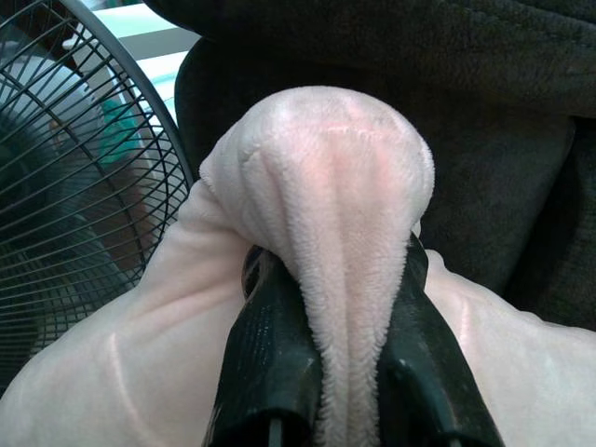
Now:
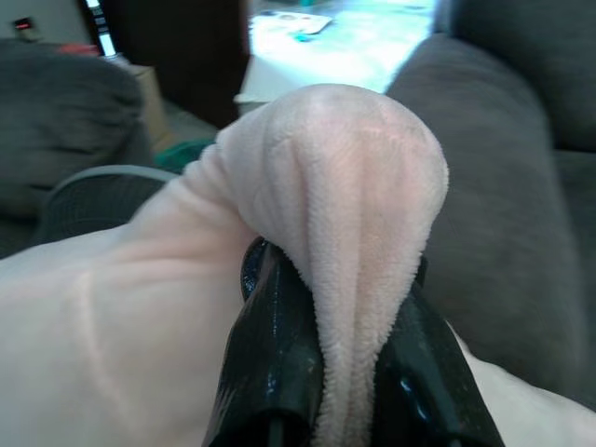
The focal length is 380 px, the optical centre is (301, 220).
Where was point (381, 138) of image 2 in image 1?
moved
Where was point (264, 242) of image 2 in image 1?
on the gripper
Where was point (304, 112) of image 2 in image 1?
moved
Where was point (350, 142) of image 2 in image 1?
moved
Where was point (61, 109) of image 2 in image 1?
out of view
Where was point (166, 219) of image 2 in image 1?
moved
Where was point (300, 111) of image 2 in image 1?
moved
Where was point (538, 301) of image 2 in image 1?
out of view
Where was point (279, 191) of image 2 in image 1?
moved
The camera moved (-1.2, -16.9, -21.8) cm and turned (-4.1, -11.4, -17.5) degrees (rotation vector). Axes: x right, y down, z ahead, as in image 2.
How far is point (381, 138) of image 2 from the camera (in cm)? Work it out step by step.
Same point in image 1: it moved, so can't triangulate
Depth ≈ 6.5 cm
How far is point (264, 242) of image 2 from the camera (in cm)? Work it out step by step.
Same point in image 1: it moves with the camera, so can't triangulate
Depth ≈ 8.8 cm
